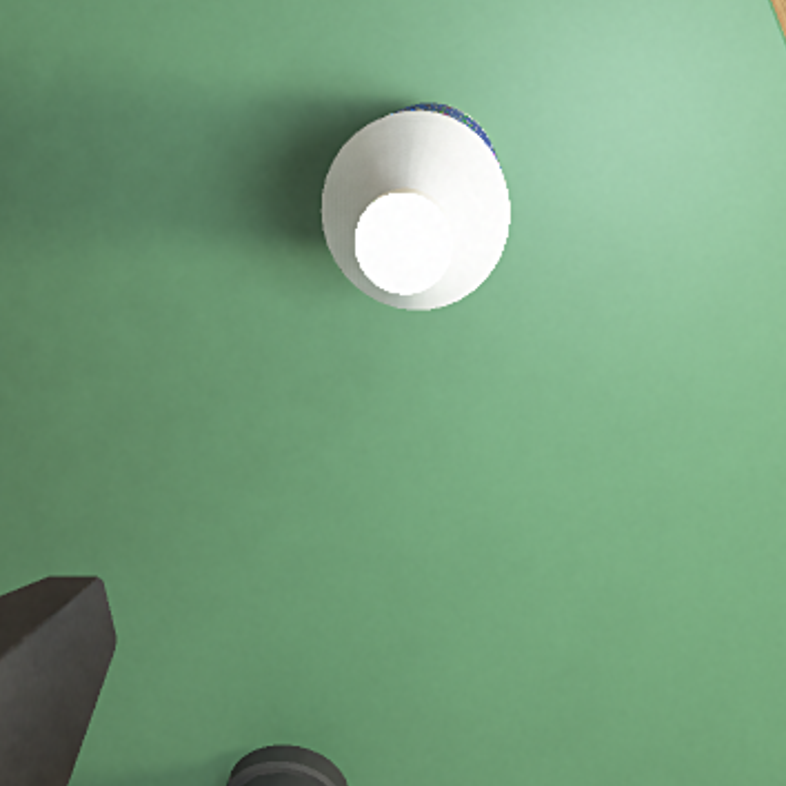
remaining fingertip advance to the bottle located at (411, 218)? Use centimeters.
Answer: Still 18.9 cm.
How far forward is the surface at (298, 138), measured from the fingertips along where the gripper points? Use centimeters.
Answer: 40.0 cm ahead.
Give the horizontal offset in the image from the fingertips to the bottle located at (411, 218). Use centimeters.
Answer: Best guess: 1.4 cm to the left.
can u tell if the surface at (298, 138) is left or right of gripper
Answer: Hmm, left.
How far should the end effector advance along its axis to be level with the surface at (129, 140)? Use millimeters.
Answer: 401 mm more.
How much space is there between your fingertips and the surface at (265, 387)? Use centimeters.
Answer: Looks like 42.7 cm.
